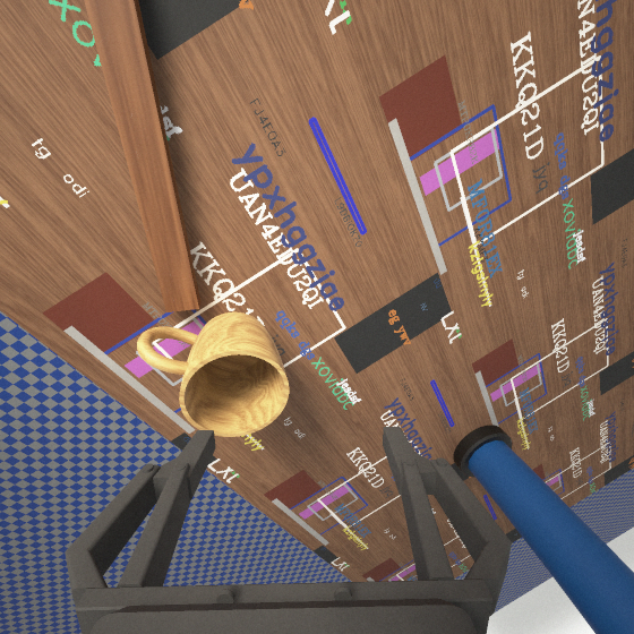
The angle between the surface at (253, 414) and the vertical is 1 deg.
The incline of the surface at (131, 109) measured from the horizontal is 0 deg.
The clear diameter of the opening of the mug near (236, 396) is 7.3 centimeters.
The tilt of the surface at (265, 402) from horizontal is 89 deg.
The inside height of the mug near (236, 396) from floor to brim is 8.0 centimeters.
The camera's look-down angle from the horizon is 61 deg.
